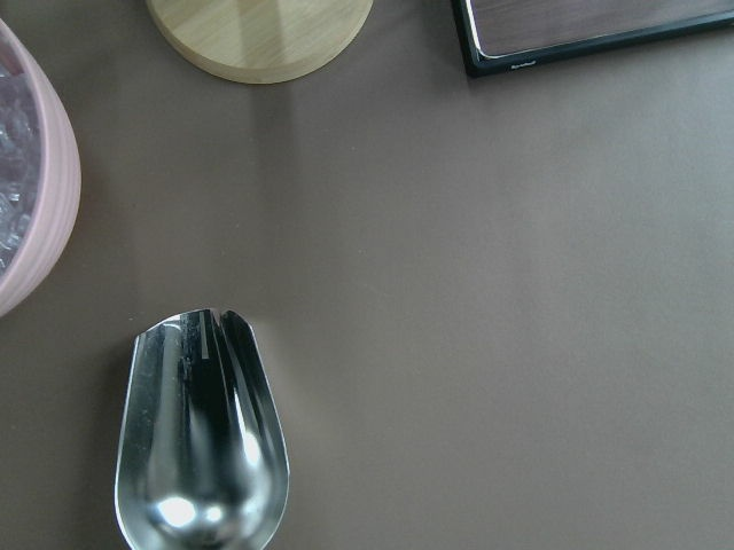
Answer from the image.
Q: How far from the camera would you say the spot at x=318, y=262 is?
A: The depth is 34.1 cm.
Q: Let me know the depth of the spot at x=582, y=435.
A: 33.8 cm from the camera.
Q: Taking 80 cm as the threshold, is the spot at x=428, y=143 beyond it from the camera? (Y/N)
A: N
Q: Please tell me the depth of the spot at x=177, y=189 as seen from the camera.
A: Close to 34.2 cm.
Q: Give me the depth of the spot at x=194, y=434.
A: The depth is 31.2 cm.
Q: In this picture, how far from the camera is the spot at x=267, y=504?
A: 30.7 cm.
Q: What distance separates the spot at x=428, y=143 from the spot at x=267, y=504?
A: Estimated: 24.2 cm.
